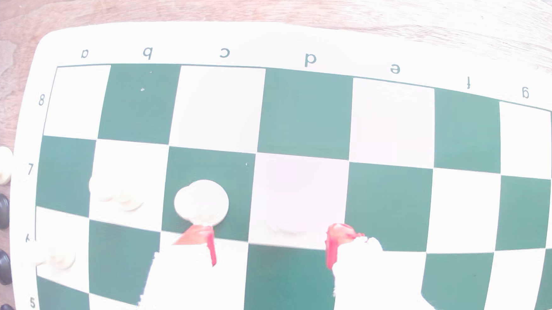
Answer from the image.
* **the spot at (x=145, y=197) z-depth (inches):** 6.1
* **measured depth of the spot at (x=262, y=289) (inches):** 5.9
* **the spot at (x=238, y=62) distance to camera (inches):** 6.4
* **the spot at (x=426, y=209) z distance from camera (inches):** 6.0
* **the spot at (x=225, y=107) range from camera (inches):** 6.3
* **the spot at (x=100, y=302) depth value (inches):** 5.9
